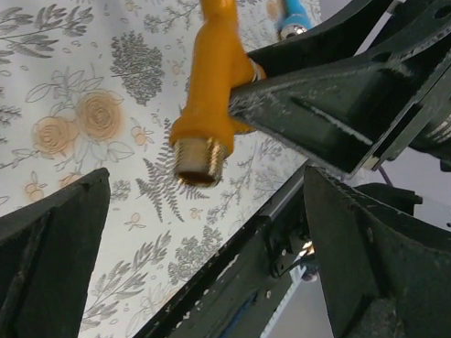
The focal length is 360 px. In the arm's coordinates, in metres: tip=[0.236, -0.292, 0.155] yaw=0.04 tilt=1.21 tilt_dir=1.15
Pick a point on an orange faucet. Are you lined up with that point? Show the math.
Orange faucet: pixel (203, 131)
Going straight down, the gripper lands at: (42, 179)
Error right in the picture ≈ -0.010 m (as if seen from straight overhead; perspective puts the point's pixel right of the landing spot)
Error up in the picture ≈ 0.018 m
Picture right, in the arm's axes = (cos(yaw), sin(yaw)) = (cos(0.04), sin(0.04)) = (0.999, 0.040)
Picture up, in the arm's axes = (-sin(yaw), cos(yaw)) = (-0.040, 0.999)
Move = error right × picture right + error up × picture up = -0.010 × (0.999, 0.040) + 0.018 × (-0.040, 0.999) = (-0.011, 0.018) m
Target = tip + move = (0.236, -0.292) + (-0.011, 0.018) = (0.225, -0.274) m
Length of the move = √((-0.011)² + 0.018²) = 0.021 m
Lined up (within 0.02 m)? 0.021 ≥ 0.02, so no
